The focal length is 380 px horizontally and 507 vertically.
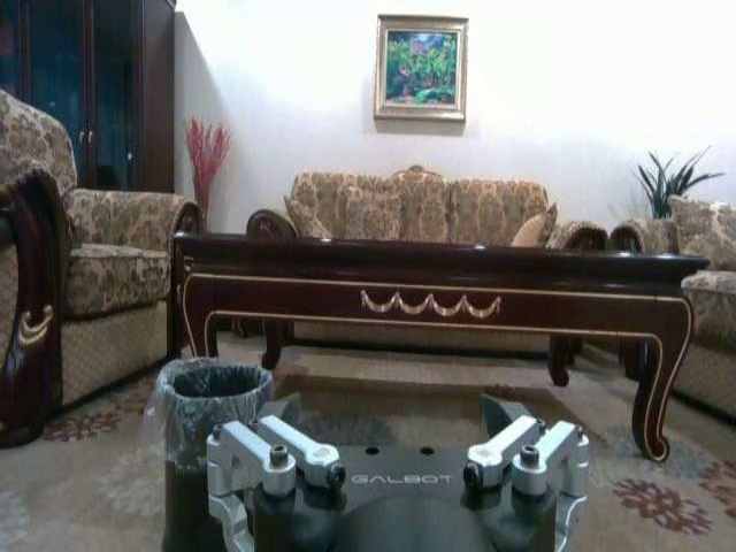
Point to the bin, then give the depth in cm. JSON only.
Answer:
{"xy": [209, 414], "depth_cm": 69.0}

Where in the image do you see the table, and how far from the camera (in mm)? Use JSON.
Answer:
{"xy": [431, 286], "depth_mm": 1186}

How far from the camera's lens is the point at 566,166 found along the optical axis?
121.05 inches

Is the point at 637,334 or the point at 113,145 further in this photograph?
the point at 113,145

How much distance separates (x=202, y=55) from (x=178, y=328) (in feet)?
7.122

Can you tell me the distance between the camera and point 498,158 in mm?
3107

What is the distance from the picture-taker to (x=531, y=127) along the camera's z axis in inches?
121.24

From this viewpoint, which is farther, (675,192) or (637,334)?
(675,192)

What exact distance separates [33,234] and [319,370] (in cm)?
118.6

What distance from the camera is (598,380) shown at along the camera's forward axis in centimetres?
192.4

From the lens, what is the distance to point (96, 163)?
2920mm

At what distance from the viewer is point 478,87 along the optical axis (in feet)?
10.151

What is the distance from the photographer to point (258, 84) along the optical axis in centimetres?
318.0

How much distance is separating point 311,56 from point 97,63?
1.662 m

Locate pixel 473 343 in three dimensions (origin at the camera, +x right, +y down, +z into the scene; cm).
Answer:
(60.0, 28.9, 226.3)

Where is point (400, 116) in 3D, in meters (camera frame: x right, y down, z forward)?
(0.219, -1.028, 3.126)

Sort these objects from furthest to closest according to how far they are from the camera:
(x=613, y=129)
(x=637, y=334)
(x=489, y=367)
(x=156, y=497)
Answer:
(x=613, y=129) → (x=489, y=367) → (x=637, y=334) → (x=156, y=497)

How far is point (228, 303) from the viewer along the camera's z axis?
1.214 metres

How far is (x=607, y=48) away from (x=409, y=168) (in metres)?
1.741
